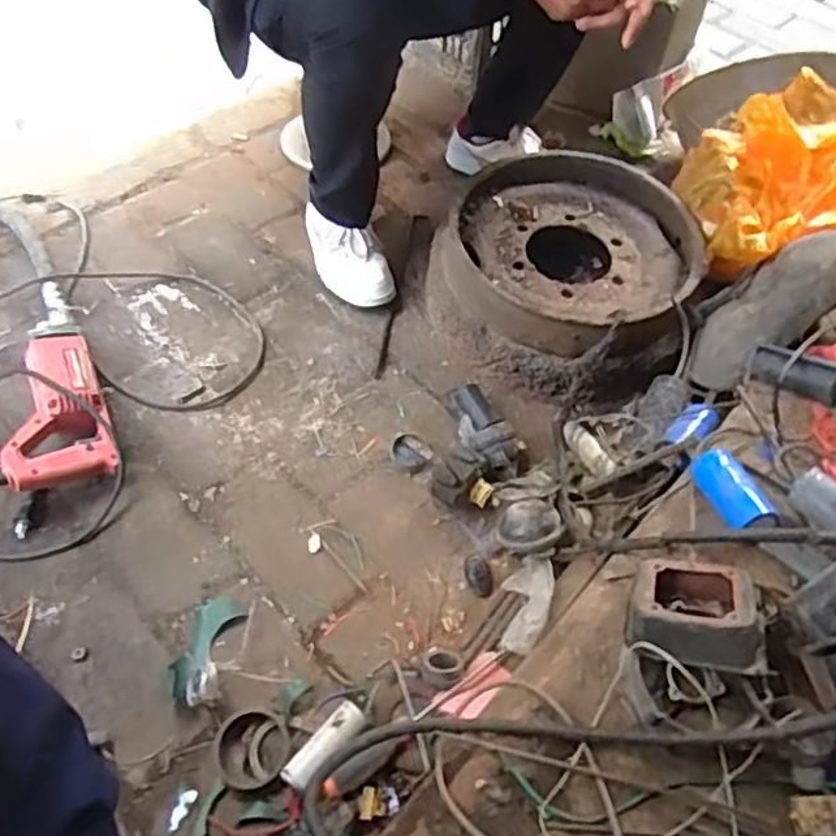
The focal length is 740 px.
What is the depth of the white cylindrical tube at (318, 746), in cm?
79.4
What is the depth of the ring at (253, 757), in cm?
79.4
